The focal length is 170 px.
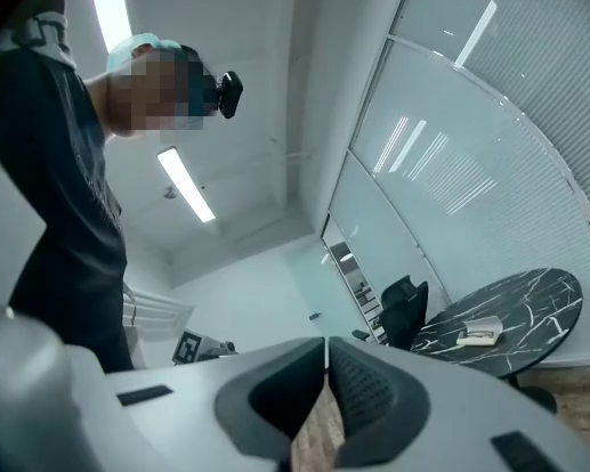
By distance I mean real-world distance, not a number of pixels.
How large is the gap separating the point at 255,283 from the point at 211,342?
296.5 centimetres

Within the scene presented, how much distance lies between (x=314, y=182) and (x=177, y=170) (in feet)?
6.48

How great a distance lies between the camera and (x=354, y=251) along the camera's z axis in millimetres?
2286

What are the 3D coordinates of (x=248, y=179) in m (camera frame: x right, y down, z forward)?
(-0.862, -1.027, 3.102)

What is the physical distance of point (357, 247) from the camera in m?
2.17

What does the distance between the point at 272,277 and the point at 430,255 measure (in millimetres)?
2613

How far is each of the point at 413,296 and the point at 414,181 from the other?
2.771 feet

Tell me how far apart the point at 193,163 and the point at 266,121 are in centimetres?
121.3

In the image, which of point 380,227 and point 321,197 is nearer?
point 380,227

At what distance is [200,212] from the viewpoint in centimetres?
232.6

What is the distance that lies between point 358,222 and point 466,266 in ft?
4.20

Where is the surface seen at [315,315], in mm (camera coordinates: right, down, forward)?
(326, 1360, 2742)

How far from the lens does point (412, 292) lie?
3.194ft

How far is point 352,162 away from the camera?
172.8 cm

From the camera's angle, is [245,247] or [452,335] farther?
[245,247]

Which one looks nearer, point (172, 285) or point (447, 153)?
point (447, 153)

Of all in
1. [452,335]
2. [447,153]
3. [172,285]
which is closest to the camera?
[452,335]

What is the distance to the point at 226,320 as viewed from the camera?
2723mm

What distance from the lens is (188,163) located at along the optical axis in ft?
7.63

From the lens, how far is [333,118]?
1717mm

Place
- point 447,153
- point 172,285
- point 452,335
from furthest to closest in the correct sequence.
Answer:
point 172,285 → point 447,153 → point 452,335

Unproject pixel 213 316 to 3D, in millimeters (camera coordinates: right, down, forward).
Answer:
(-1463, 1371, 2761)

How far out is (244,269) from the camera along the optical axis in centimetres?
322.3
